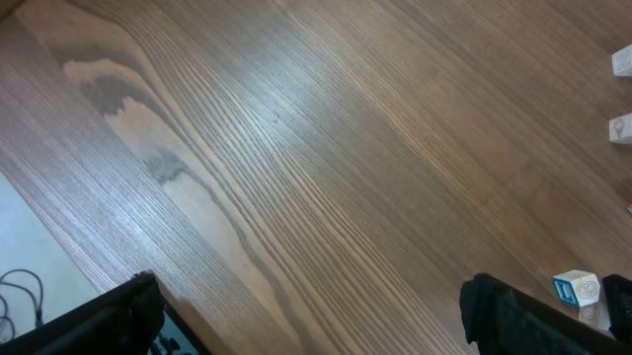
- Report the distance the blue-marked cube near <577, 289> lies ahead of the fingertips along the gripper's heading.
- 8in.
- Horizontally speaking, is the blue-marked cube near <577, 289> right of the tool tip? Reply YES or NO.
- YES.
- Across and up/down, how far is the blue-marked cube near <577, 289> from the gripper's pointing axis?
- Right 12in, down 8in.
